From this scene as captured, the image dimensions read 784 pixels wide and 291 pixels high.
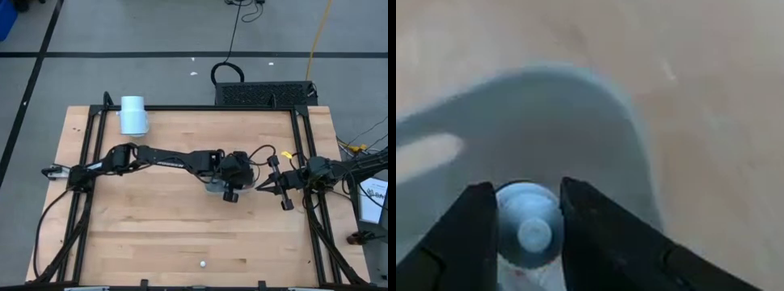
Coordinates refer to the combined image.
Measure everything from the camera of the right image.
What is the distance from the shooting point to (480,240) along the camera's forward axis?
76 mm

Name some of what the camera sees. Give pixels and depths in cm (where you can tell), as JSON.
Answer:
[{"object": "translucent tray", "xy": [599, 124]}, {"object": "small food coloring bottle", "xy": [527, 221], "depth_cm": 9.2}]

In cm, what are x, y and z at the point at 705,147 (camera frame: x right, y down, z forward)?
(3.7, 0.0, 18.8)

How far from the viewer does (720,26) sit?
0.660ft

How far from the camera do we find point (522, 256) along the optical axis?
0.301 ft

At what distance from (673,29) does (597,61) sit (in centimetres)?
3.0

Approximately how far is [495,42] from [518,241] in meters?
0.131

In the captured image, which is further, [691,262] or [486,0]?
[486,0]

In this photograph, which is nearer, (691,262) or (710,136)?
(691,262)

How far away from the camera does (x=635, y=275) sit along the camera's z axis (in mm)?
70

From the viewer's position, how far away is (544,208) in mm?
93

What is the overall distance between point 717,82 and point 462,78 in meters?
0.094

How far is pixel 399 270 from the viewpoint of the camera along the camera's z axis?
0.214 ft

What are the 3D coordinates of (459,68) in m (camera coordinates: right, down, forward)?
(-0.052, -0.031, 0.203)

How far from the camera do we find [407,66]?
0.671 ft

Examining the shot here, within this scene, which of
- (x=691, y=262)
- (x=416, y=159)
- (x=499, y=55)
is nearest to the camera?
(x=691, y=262)

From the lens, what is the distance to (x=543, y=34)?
20.5 cm
